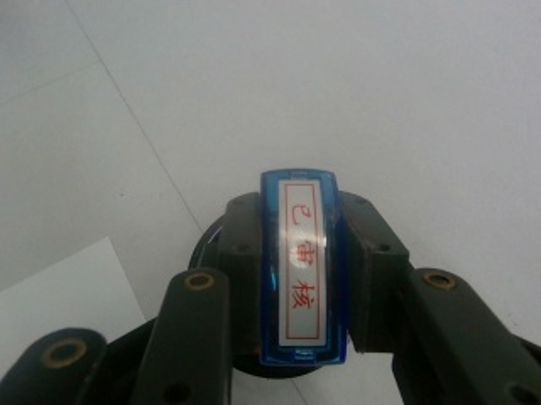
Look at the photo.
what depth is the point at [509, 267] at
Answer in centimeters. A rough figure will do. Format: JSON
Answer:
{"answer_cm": 16}
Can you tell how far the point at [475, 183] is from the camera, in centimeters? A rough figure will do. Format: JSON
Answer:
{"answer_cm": 17}
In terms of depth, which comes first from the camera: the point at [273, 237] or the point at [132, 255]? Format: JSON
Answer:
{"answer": "point at [273, 237]"}
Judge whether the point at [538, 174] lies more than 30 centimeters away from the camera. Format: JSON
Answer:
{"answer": false}
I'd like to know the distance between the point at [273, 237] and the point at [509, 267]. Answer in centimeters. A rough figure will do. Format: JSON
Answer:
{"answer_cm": 13}
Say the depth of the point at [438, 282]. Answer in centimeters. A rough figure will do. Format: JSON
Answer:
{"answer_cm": 7}
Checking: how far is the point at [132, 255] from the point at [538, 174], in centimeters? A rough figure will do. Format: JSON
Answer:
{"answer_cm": 19}
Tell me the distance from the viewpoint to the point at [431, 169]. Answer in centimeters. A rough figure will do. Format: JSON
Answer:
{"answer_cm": 18}
